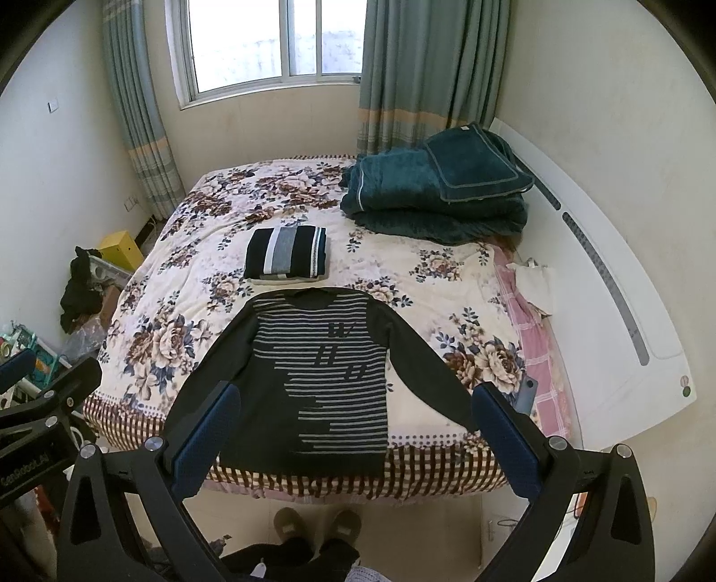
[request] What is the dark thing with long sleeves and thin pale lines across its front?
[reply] A long-sleeved shirt or sweater
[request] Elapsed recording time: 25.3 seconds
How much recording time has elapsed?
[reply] 25.3 seconds
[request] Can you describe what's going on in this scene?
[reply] A dark striped top is laid out flat on a bed with a floral cover, with a folded striped item behind it and a pile of teal bedding near the window. Black and blue robot gripper parts frame the bottom of the view, and someone's feet are visible on the floor. Curtains hang beside a bright window, and assorted items are piled up on the left.
[request] Depth check: is the surface at (375, 357) in front of the surface at (181, 281) from the camera's point of view?
[reply] yes
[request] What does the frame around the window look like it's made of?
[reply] Metal, probably aluminium
[request] Is it the case that the surface at (376, 88) lies farther from the camera than the folded striped garment at (287, 258)?
[reply] yes
